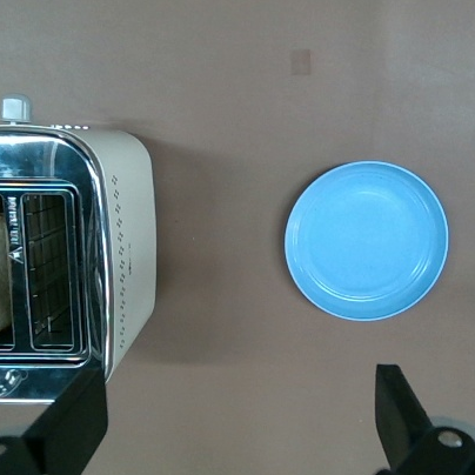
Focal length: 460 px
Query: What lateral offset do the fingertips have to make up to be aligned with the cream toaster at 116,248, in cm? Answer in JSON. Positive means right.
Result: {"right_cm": -13.0}
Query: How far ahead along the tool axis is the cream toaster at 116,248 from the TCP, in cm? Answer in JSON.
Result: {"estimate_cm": 24.4}
